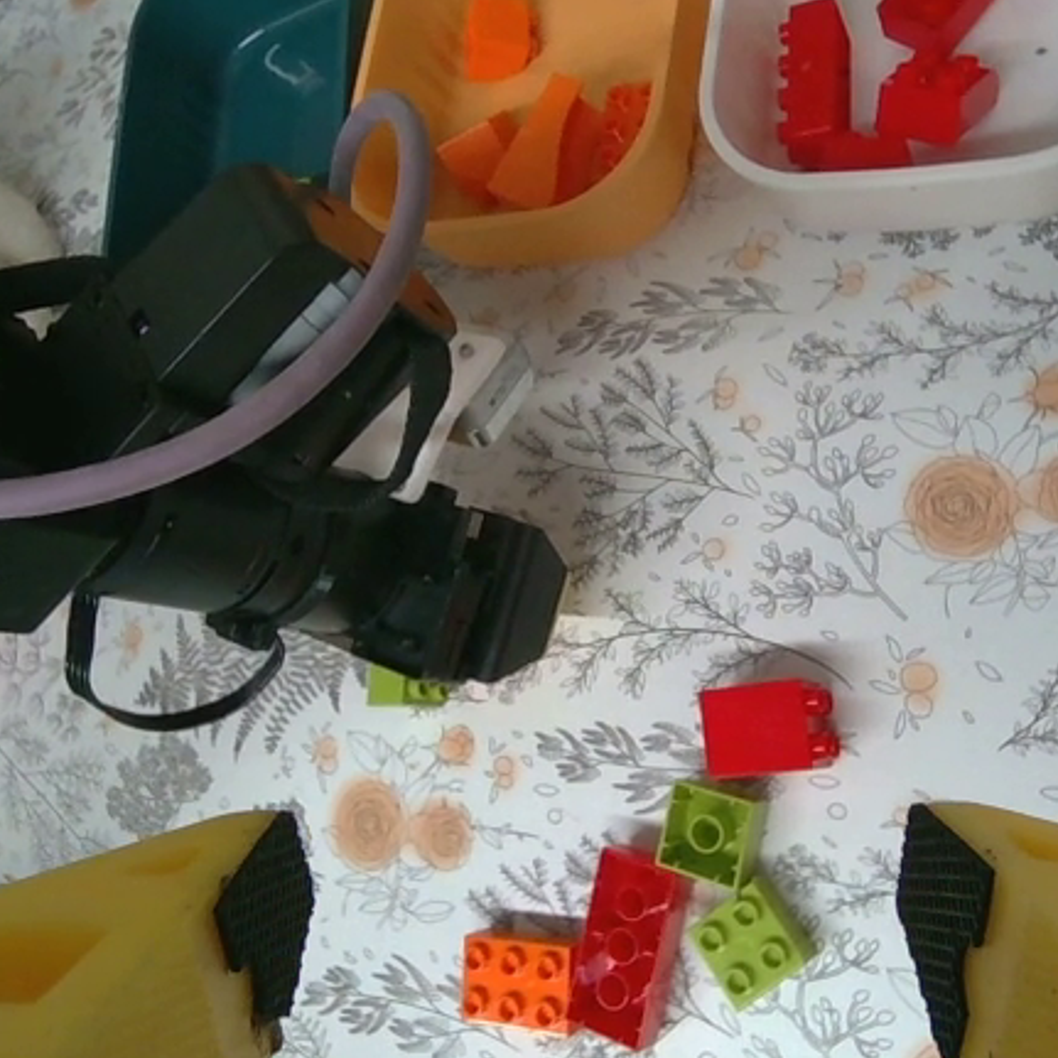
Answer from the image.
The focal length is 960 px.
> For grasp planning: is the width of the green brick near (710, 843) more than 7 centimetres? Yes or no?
No.
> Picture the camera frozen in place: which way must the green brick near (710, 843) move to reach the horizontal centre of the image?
left
